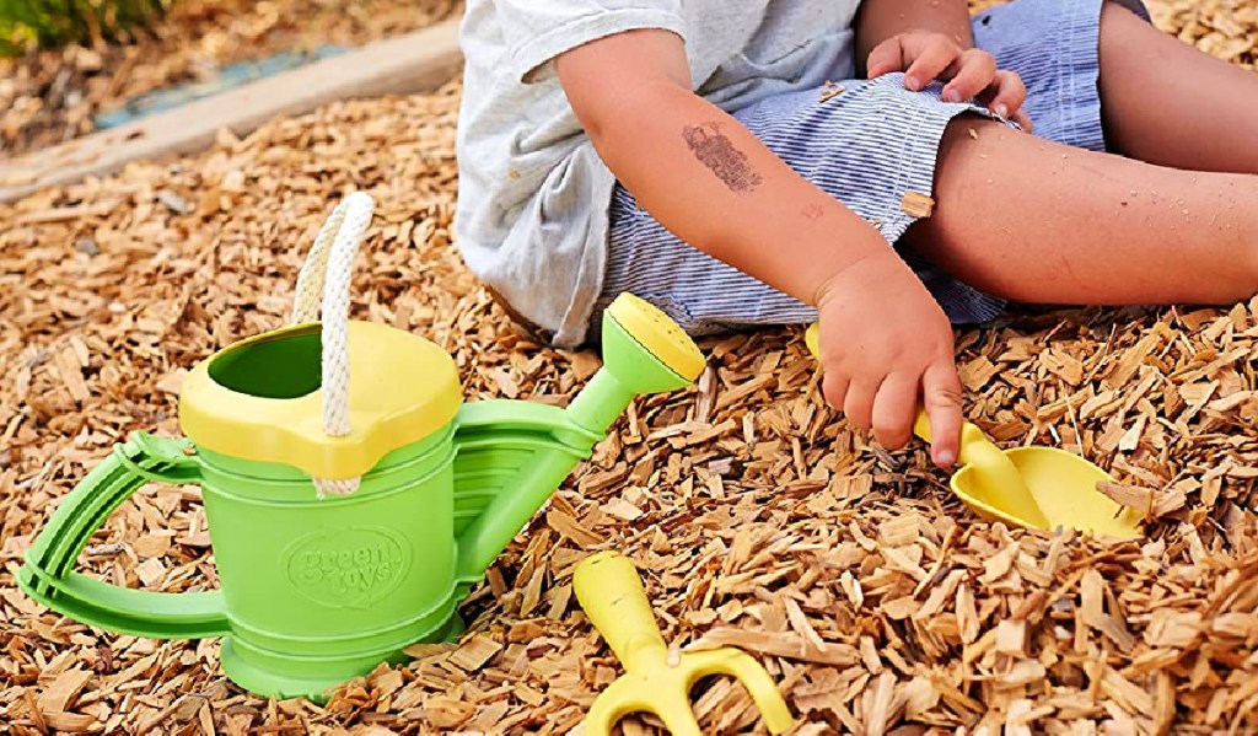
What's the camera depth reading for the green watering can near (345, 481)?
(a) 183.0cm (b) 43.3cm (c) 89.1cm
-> (c)
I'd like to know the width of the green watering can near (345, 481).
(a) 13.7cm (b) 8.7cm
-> (a)
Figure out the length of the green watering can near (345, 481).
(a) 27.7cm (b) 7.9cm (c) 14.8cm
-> (a)
